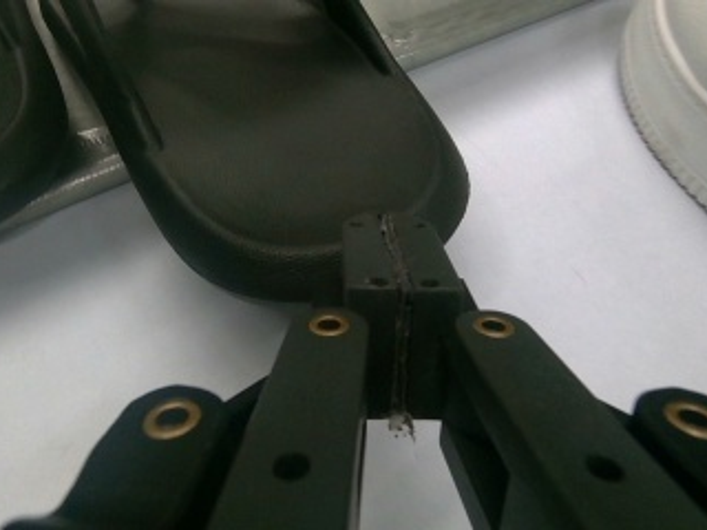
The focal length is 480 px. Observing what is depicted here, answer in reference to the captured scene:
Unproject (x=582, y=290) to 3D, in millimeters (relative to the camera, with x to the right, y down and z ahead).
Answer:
(75, 8, 158)

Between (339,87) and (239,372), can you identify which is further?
(339,87)

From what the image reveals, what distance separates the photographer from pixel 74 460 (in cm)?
12.6

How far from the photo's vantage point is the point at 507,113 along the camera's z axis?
0.683 ft

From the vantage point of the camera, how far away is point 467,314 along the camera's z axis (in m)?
0.080

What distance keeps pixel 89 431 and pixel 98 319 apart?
3.5 cm

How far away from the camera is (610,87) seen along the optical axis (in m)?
0.219

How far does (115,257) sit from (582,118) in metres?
0.195

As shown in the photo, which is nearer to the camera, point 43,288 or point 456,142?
point 43,288

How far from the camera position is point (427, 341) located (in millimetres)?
84

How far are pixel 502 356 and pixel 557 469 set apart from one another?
2.1 centimetres

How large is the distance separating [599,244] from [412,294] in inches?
4.58

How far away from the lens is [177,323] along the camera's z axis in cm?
14.9

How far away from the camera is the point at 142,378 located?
0.139 meters

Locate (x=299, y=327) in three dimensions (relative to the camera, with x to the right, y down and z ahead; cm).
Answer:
(-0.9, 1.0, 7.6)

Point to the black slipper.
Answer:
(292, 142)

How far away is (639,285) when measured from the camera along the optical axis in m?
0.158

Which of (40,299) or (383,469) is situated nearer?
(383,469)
